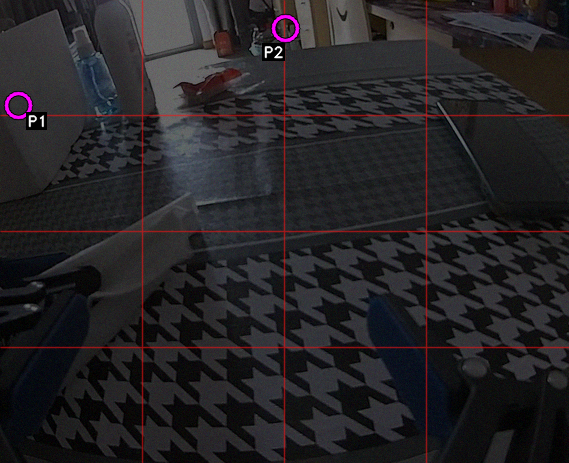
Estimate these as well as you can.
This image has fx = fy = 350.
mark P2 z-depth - 2.215 meters.
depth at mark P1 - 0.223 meters.
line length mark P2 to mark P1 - 2.424 meters.
